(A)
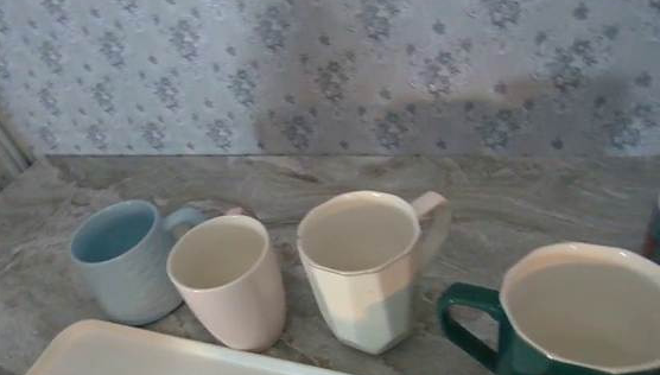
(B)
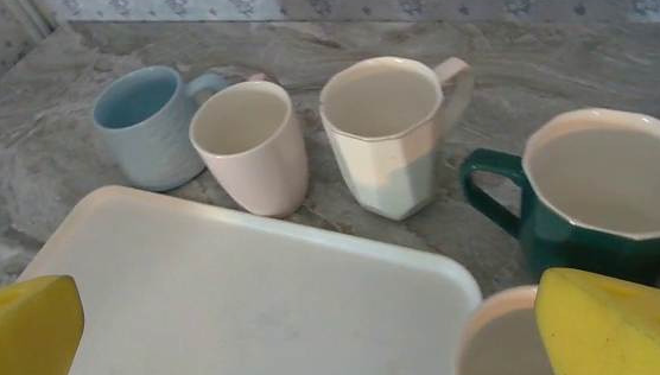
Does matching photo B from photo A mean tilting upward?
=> no
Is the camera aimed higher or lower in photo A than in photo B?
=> higher
